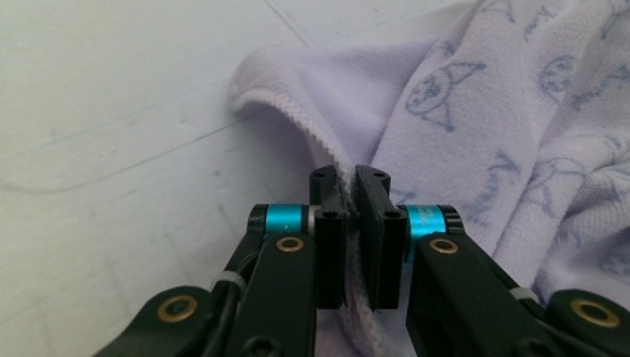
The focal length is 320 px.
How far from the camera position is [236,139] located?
0.446ft

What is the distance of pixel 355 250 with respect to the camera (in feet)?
0.293

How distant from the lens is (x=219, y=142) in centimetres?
13.4

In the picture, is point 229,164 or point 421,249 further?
point 229,164

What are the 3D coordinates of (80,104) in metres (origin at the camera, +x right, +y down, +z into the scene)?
(-0.098, -0.031, 0.133)

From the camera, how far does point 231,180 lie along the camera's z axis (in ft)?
0.413

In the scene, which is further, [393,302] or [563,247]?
[563,247]

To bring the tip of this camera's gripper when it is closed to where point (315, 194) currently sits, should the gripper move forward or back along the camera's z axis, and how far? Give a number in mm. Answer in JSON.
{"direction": "back", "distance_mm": 19}

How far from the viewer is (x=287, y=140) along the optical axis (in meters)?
0.136

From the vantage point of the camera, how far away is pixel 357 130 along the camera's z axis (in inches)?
5.38

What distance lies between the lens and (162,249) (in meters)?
0.109

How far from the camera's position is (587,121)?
0.485ft

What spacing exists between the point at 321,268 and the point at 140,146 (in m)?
0.092

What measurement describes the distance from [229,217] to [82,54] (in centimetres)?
10.8

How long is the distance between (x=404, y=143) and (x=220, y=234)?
7.6cm

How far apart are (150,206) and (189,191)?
0.014 metres

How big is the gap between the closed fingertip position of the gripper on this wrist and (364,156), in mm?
28

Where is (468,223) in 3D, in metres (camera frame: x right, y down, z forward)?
(0.051, 0.015, 0.106)

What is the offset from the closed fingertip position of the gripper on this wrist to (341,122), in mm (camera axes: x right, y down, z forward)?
(1, -31, 23)

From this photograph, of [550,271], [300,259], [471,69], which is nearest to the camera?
[300,259]

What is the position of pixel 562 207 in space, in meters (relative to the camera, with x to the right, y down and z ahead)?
(0.087, 0.010, 0.113)

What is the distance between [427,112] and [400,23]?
0.338ft

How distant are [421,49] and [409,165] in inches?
3.29

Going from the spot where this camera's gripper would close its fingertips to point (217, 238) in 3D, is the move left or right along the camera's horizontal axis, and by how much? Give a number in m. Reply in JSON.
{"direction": "left", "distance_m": 0.044}

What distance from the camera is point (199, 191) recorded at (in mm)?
121

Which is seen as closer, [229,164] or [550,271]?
[550,271]

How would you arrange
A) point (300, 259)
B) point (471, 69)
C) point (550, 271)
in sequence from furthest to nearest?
point (471, 69) → point (550, 271) → point (300, 259)
